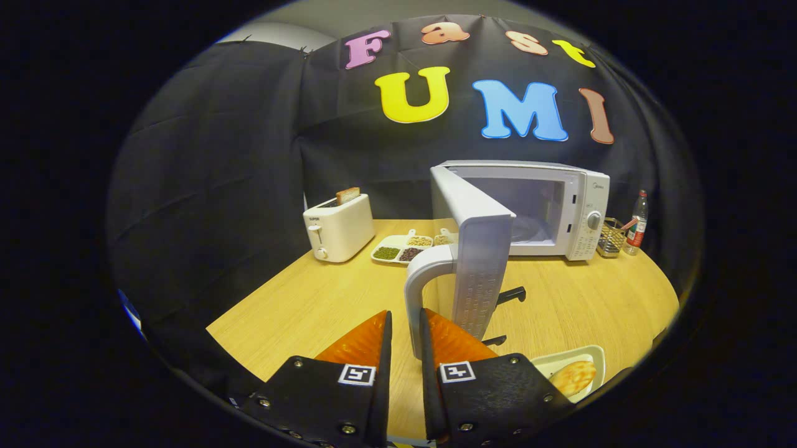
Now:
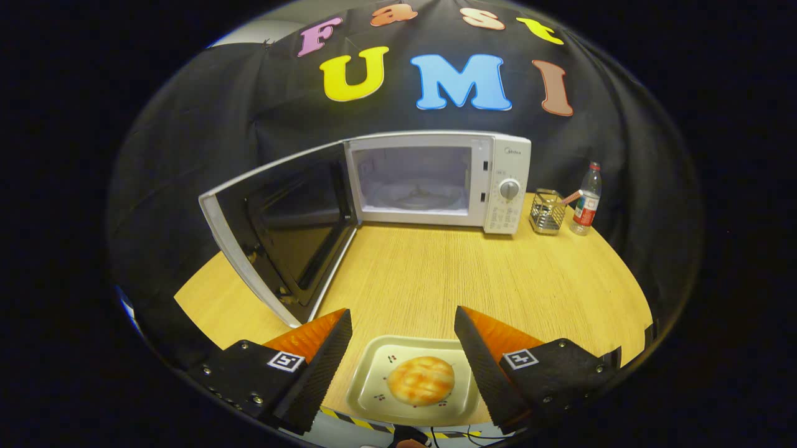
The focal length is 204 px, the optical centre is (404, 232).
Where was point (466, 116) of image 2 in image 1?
[526, 146]
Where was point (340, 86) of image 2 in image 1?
[401, 106]
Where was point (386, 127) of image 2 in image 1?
[452, 154]
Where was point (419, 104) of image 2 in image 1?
[485, 132]
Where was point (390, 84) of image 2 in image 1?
[453, 108]
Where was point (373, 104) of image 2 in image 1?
[436, 128]
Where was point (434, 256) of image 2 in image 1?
[537, 285]
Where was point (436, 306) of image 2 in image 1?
[556, 326]
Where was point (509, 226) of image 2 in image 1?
[588, 252]
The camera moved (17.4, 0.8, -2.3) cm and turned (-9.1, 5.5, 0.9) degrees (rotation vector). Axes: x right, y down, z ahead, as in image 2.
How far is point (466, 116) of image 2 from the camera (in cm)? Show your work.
Same point in image 1: (526, 146)
Lens distortion: too large to triangulate
Estimated depth: about 57.8 cm
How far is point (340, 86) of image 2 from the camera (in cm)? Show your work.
Same point in image 1: (401, 106)
Lens distortion: too large to triangulate
Estimated depth: about 59.1 cm
